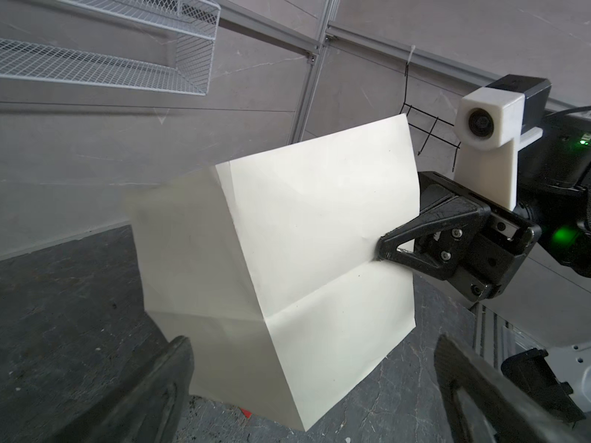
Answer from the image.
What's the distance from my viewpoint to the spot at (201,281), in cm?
roughly 14.9 cm
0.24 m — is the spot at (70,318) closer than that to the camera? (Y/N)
N
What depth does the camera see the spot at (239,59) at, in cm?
roughly 58.5 cm
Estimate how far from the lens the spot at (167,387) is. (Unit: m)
roughly 0.085 m
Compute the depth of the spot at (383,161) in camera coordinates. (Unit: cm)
roughly 16.4 cm
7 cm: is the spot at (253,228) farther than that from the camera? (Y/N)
Y
